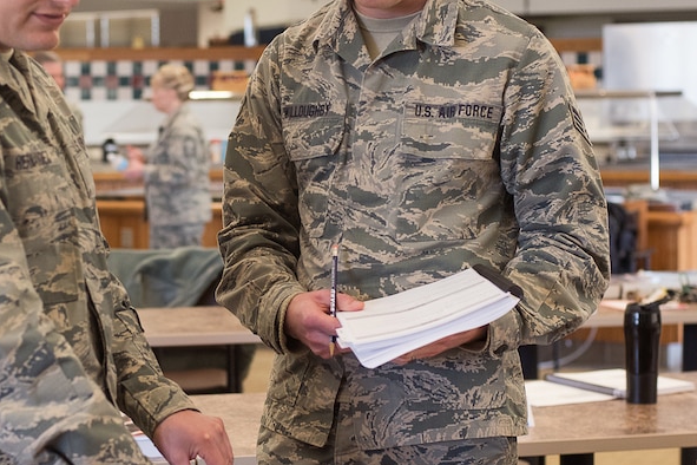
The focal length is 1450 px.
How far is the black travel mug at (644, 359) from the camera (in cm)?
348.6
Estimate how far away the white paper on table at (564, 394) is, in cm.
360.0
